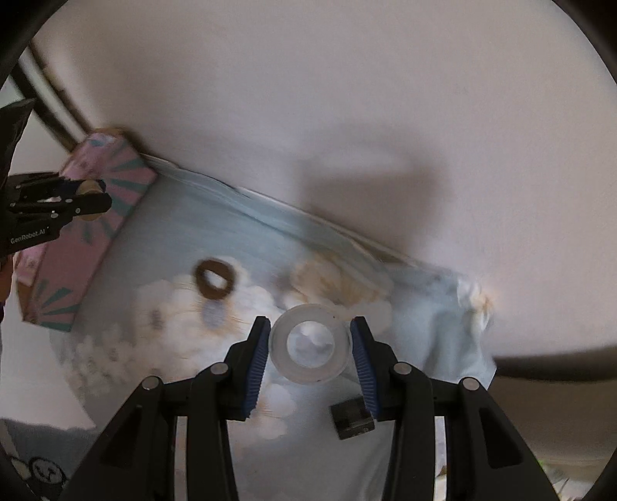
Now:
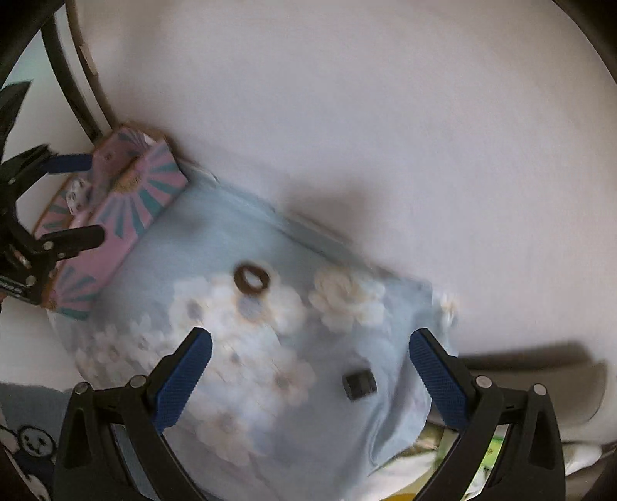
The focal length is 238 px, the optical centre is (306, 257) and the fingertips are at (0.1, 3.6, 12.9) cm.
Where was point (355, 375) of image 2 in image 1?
[345, 403]
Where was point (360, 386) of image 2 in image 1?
[348, 420]
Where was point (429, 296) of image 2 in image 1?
[453, 290]
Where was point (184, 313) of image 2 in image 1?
[146, 323]
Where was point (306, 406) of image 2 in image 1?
[283, 442]
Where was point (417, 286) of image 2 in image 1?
[435, 278]
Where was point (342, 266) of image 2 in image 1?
[329, 255]
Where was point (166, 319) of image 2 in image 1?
[131, 329]
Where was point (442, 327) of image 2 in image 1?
[474, 332]
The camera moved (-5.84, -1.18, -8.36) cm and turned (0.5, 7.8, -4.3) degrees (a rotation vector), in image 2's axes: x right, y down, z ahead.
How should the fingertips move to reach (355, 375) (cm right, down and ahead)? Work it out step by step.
Match in image 1: (345, 403)
Lens distortion: large, but it has little effect on this depth
Corrected for the turn = (345, 403) rotated by (-0.5, -7.8, 4.3) degrees = (301, 406)
Shift in x = 301 - 355 = -54 px
Pixels from centre = 301 - 306 = -5 px
Depth = (focal length * move right - pixels from centre * move ahead) / shift = (238 * (-5.84) - (-5) * (-8.36)) / (-54) = (-1389.92 - 41.8) / (-54) = -1431.72 / (-54) = 26.5 cm
Right of the camera ~ 6.1 cm
Down from the camera ~ 14.5 cm
From the fingertips = (right, down, depth) - fingertips = (6.1, 14.5, 26.5) - (0.1, 3.6, 12.9) = (6.0, 10.9, 13.6) cm
Would closing now pinch that exact spot? no
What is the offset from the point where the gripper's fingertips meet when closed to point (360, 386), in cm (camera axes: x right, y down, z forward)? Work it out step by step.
Match in image 1: (348, 420)
Lens distortion: large, but it has little effect on this depth
Corrected for the turn = (348, 420) rotated by (-0.5, -7.8, 4.3) degrees = (303, 423)
Shift in x = 303 - 360 = -57 px
Pixels from centre = 303 - 306 = -3 px
Depth = (focal length * move right - pixels from centre * move ahead) / shift = (238 * (-5.84) - (-3) * (-8.36)) / (-57) = (-1389.92 - 25.08) / (-57) = -1415 / (-57) = 24.8 cm
Right of the camera ~ 6.4 cm
Down from the camera ~ 15.3 cm
From the fingertips = (right, down, depth) - fingertips = (6.4, 15.3, 24.8) - (0.1, 3.6, 12.9) = (6.3, 11.7, 11.9) cm
Would closing now pinch that exact spot? no
